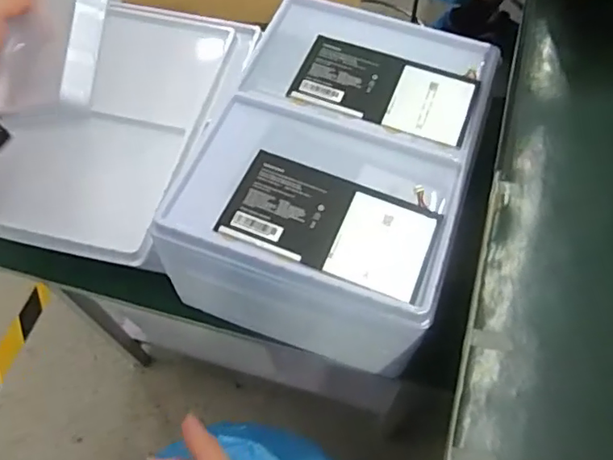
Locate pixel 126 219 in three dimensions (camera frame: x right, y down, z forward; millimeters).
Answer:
(-199, -11, 612)

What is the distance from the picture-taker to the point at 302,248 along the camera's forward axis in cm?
45.3

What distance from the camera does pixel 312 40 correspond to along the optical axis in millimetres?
582

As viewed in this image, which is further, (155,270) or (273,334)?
(155,270)

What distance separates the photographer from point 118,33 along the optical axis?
2.264 feet

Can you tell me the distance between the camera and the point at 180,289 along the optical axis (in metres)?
0.55

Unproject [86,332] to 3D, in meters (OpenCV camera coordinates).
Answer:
(-0.440, 0.206, 1.109)

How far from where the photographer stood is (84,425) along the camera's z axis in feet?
3.34

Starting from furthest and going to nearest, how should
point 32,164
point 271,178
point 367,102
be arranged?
point 32,164, point 367,102, point 271,178

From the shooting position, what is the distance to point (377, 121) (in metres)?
0.53

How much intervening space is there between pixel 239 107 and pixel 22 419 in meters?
0.83

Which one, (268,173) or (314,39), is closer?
(268,173)

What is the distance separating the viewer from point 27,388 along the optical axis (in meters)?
1.07

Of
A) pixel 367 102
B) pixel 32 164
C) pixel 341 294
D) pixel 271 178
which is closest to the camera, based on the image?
pixel 341 294

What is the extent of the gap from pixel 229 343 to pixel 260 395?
145 millimetres

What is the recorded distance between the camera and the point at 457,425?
0.31 meters

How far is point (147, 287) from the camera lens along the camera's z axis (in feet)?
2.00

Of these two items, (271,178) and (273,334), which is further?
(273,334)

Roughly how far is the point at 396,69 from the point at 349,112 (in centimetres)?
7.9

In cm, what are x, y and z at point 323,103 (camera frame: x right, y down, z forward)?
(1.6, -12.3, 53.7)

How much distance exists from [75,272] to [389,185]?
36.5 cm

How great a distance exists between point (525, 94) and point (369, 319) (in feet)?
0.72

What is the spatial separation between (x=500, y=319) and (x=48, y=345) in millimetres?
1009
